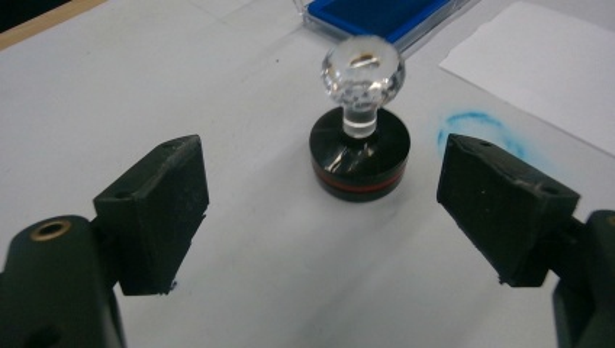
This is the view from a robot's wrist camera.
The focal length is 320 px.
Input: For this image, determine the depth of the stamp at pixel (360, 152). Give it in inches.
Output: 6.1 inches.
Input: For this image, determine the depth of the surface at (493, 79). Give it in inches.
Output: 8.1 inches.
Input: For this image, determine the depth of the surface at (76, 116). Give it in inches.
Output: 9.5 inches.
